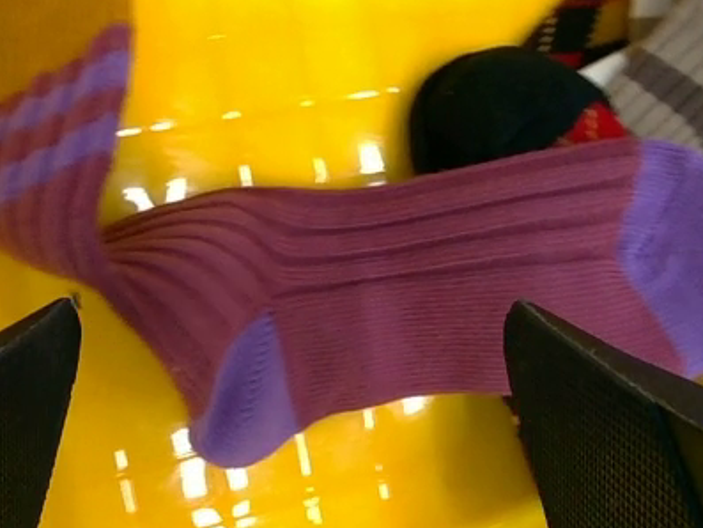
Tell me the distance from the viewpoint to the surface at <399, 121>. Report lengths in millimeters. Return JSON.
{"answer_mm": 238}
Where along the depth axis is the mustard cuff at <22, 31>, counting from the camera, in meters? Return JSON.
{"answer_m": 0.184}
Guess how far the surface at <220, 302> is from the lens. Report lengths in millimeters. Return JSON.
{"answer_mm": 196}
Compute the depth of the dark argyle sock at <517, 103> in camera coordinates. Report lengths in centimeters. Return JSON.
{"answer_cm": 22.0}
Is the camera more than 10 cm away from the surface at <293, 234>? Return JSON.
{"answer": true}
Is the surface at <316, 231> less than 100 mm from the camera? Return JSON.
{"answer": false}
